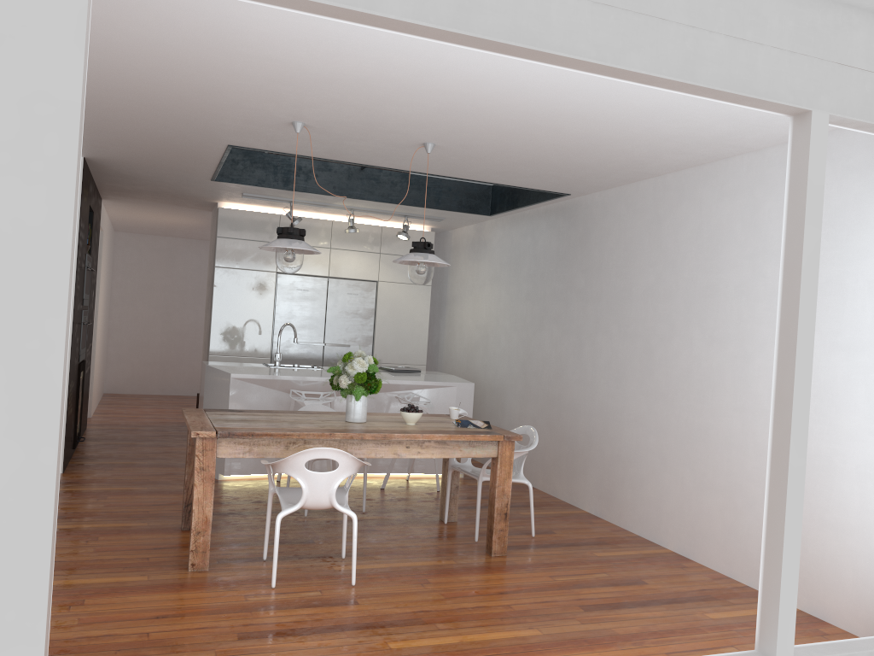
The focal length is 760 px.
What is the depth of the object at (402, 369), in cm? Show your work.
Edge pixels: (380, 369), (420, 369)
True size: about 38.7 cm
Size in the image = 420 - 380 = 40 px
Depth = focal length * true size / size in the image = 760 * 38.7 / 40 = 735.3 cm
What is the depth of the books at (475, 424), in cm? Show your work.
Edge pixels: (454, 422), (491, 425)
True size: about 23.9 cm
Size in the image = sqrt((491 - 454)^2 + (425 - 422)^2) = 37 px
Depth = focal length * true size / size in the image = 760 * 23.9 / 37 = 490.9 cm
